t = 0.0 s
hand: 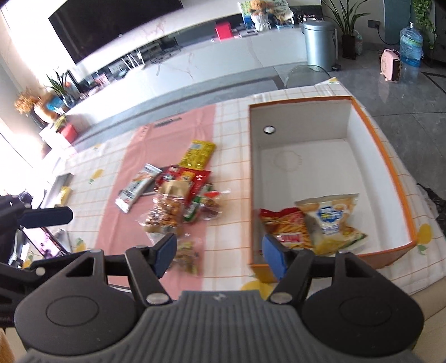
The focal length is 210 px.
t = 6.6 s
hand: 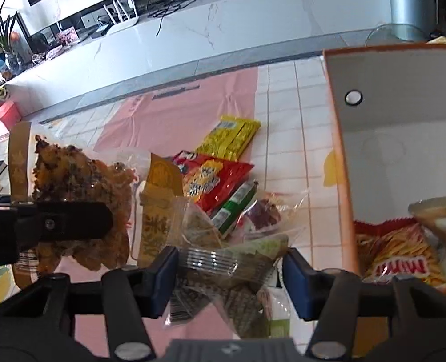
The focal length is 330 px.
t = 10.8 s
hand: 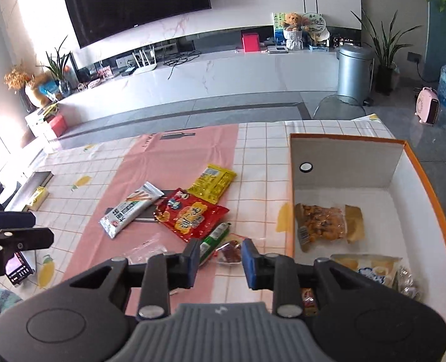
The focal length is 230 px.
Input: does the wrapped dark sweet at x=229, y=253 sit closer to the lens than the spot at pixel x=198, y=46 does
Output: yep
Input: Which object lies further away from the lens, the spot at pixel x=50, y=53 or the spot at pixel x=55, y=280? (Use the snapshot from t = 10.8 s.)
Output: the spot at pixel x=50, y=53
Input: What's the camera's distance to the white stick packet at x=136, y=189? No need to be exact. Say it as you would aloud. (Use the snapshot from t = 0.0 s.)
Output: twenty inches
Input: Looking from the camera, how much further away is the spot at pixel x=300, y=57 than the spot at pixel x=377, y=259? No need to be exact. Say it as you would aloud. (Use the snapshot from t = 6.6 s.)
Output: fifty-one inches
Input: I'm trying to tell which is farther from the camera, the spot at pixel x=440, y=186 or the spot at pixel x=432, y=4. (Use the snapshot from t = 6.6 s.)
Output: the spot at pixel x=432, y=4
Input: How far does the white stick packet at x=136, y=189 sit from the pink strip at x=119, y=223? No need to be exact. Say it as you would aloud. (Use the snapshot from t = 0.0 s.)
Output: four inches
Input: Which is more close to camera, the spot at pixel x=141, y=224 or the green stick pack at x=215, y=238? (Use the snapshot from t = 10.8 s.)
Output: the green stick pack at x=215, y=238
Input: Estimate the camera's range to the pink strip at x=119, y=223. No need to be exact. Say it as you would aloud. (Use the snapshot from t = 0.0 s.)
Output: eighteen inches
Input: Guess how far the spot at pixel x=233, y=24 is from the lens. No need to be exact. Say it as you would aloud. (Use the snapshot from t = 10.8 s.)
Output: sixty-two inches
